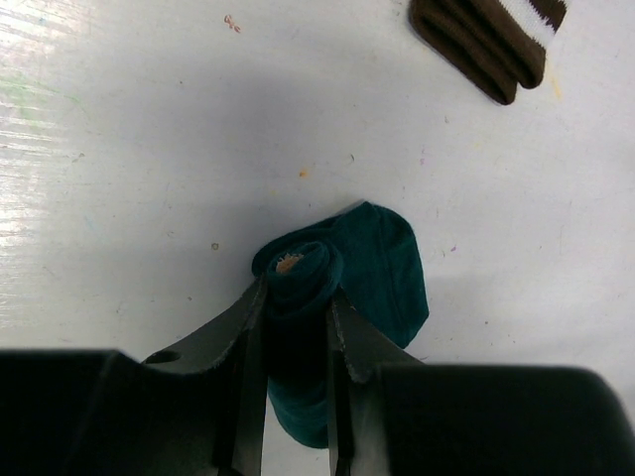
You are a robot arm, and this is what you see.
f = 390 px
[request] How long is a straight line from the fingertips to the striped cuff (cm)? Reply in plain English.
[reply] Estimated at 12.6cm.
